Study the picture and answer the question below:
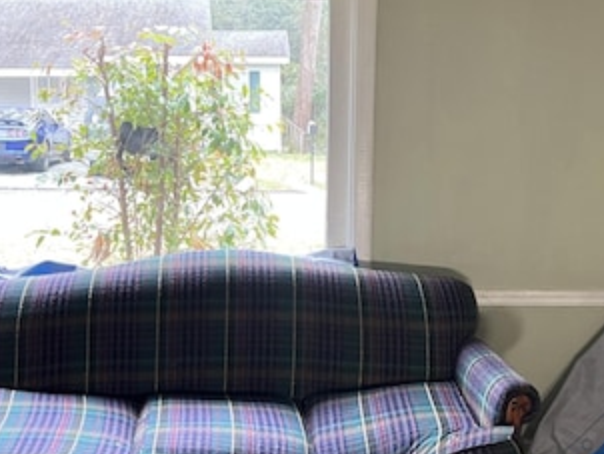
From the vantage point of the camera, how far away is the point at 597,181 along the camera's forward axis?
3376 mm

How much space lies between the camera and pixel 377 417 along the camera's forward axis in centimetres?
283

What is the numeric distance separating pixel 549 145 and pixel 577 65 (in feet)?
0.99

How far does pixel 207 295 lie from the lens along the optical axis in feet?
10.0

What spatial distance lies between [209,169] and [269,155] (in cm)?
23

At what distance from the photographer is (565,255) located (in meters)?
3.41

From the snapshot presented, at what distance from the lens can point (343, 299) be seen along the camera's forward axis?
122 inches

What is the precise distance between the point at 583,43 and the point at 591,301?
949 millimetres

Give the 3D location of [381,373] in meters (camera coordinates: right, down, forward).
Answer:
(0.26, 0.49, 3.05)

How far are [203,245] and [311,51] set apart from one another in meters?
0.82

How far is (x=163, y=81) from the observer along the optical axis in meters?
3.29

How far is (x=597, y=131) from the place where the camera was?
335 centimetres

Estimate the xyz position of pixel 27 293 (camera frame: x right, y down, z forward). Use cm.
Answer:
(-92, 22, 305)

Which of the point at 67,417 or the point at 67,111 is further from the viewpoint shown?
the point at 67,111

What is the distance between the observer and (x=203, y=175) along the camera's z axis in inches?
132

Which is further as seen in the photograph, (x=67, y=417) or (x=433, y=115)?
(x=433, y=115)

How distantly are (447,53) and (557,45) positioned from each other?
40cm

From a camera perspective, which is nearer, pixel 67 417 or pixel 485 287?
pixel 67 417

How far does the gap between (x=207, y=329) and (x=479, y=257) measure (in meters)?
1.07

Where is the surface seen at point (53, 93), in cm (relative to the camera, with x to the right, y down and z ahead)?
(-90, -48, 326)

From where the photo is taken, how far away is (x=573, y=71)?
3317 millimetres
